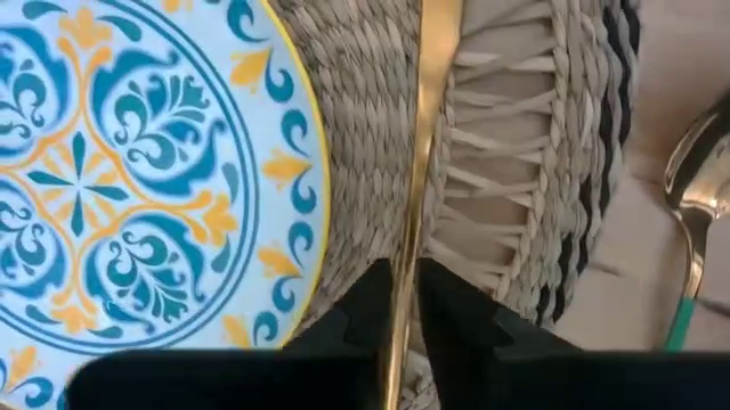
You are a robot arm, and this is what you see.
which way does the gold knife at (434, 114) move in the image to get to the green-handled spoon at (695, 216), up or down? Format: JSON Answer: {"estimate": "down"}
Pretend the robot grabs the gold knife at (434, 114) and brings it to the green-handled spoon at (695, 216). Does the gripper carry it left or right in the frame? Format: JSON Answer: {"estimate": "right"}
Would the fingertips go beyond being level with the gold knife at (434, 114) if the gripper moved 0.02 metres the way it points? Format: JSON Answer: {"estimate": false}
